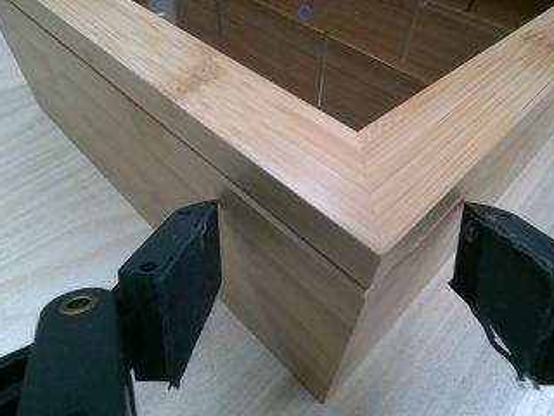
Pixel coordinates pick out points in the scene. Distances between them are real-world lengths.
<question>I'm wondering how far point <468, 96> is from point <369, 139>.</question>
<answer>The distance is about 1.4 inches.</answer>
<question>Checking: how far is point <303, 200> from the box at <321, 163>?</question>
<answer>Around 0.4 inches, point to point.</answer>
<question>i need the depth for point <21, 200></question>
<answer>Maybe 7.5 inches.</answer>
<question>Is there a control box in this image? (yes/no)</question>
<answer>no</answer>
